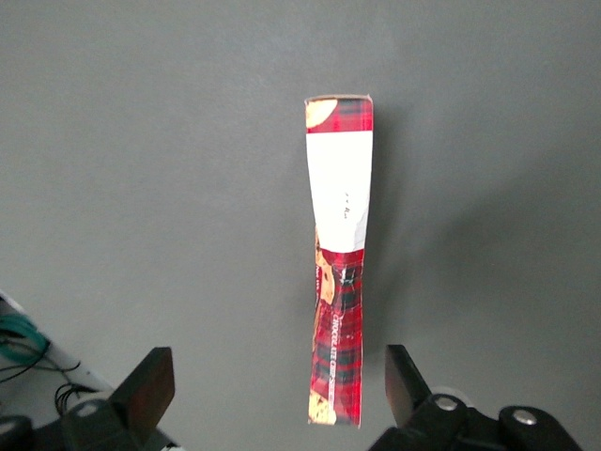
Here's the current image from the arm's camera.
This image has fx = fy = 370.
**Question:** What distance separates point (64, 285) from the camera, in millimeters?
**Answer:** approx. 382 millimeters

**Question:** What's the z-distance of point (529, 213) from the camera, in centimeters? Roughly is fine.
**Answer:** approx. 29 centimeters

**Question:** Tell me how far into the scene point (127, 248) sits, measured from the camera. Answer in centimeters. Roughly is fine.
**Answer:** approx. 36 centimeters

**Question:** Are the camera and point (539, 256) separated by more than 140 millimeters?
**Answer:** yes

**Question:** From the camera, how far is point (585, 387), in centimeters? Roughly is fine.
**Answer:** approx. 33 centimeters

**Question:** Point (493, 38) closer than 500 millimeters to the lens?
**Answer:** yes

